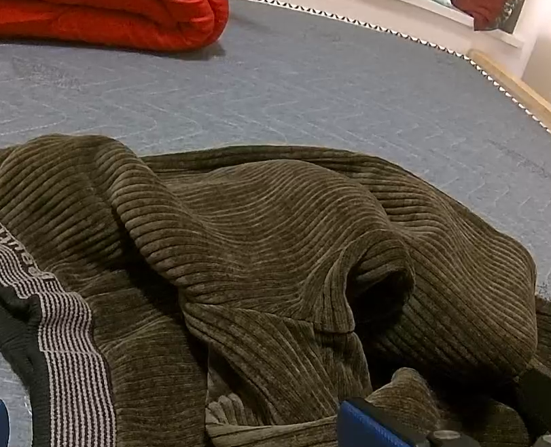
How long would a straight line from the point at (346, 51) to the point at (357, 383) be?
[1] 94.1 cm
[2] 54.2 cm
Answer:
[1] 94.1 cm
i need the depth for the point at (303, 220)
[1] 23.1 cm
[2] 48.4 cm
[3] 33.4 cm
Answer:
[3] 33.4 cm
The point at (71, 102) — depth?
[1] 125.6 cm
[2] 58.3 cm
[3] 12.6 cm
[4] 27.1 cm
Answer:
[2] 58.3 cm
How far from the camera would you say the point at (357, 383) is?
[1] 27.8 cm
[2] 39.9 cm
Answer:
[1] 27.8 cm
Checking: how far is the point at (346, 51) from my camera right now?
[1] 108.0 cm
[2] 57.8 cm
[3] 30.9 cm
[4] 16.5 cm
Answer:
[1] 108.0 cm
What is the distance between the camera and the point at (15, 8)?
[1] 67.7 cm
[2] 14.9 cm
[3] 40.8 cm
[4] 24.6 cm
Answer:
[1] 67.7 cm
